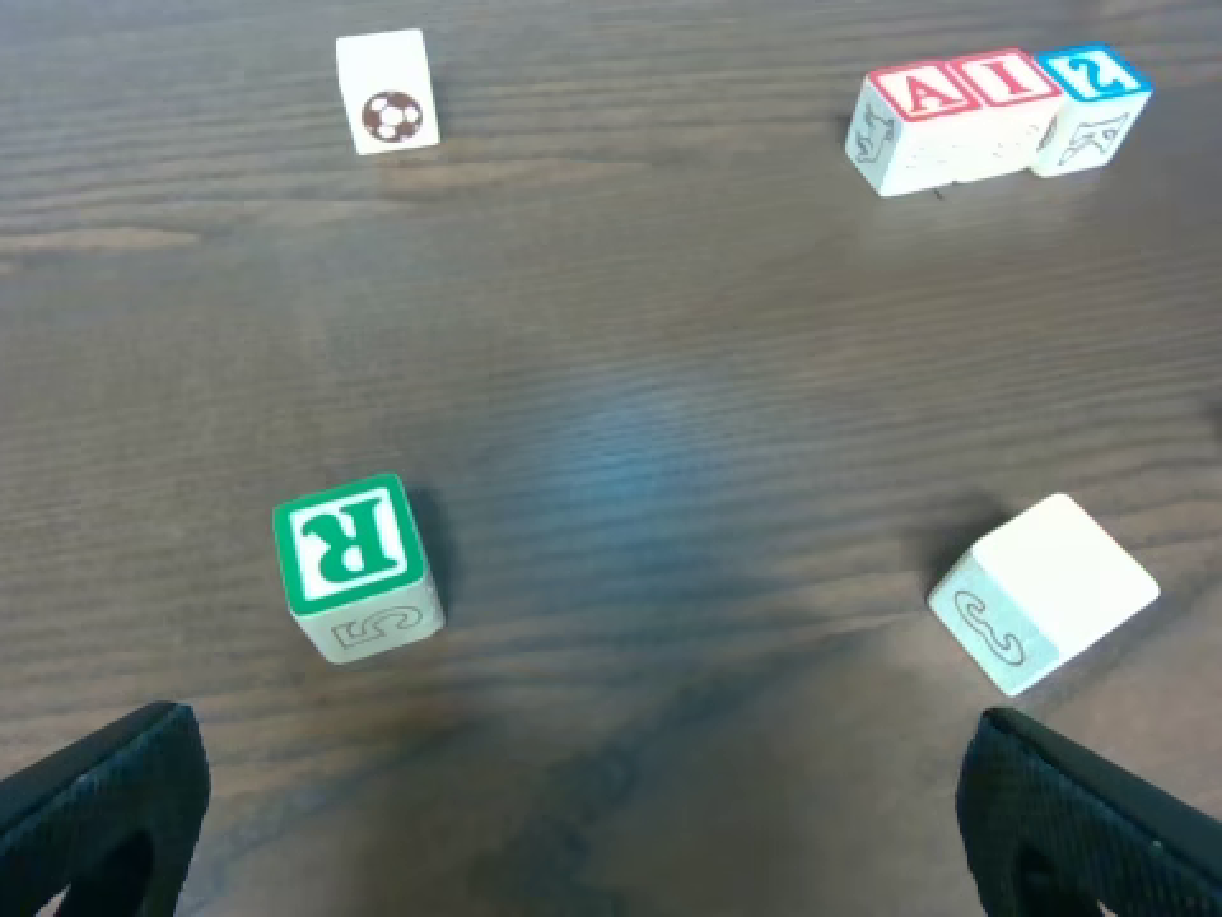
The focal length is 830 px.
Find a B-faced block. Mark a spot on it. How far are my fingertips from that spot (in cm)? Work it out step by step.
Where the fingertips would meet: at (569, 752), depth ≈ 9.5 cm
B-faced block: at (917, 110), depth ≈ 26.8 cm
Forward = object depth − fingertip depth = 26.8 − 9.5 = 17.3 cm
Right of the fingertips ≈ 11.2 cm
Down from the fingertips ≈ -14.8 cm
Straight-line distance = √(forward² + right² + down²) = √(17.3² + 11.2² + (-14.8)²) = 25.4 cm
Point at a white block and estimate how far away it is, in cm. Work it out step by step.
Location: (385, 87)
Edge pixels: (344, 98), (432, 84)
Size in the image = √((432 − 344)² + (98 − 84)²) = 89 px
Actual size ≈ 3.0 cm
Depth = focal length × actual size ÷ size in the image = 830 × 3.0 ÷ 89 = 28.0 cm
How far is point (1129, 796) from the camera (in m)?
0.071
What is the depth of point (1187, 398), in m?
0.242
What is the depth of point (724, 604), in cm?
20.8
